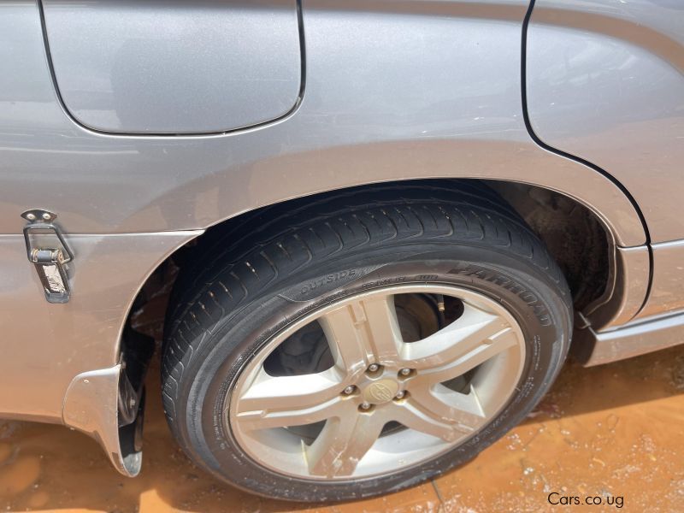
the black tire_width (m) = 0.6
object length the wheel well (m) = 0.8
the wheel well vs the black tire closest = black tire
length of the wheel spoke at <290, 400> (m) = 0.2
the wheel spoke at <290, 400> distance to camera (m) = 1.6
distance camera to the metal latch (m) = 1.3
